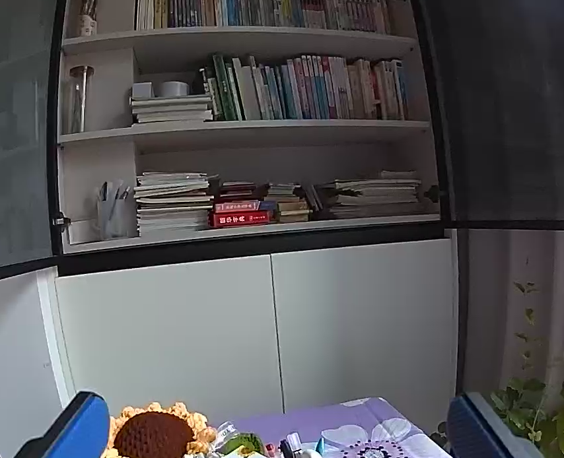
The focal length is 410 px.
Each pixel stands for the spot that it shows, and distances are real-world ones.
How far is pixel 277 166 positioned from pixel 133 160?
48.2 cm

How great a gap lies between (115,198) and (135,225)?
0.083m

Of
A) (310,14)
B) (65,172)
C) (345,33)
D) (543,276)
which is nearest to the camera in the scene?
(543,276)

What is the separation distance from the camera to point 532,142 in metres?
0.774

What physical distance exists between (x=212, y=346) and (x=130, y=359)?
20.2 cm

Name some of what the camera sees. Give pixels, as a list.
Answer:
- bookshelf [254, 112]

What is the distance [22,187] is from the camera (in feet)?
2.413

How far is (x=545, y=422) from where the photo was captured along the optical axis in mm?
638

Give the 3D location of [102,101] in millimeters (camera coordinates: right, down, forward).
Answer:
(-457, -337, 936)

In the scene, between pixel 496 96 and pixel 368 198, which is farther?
pixel 368 198

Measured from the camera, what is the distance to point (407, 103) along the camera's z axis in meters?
1.193

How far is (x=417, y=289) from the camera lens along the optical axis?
3.419ft

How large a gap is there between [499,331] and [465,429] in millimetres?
1058

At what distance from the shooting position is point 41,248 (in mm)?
776

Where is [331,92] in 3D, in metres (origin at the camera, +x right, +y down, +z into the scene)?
(0.143, -0.406, 1.149)

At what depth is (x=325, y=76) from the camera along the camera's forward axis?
1.145m

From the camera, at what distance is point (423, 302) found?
3.435 feet

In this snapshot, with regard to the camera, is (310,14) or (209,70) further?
(310,14)
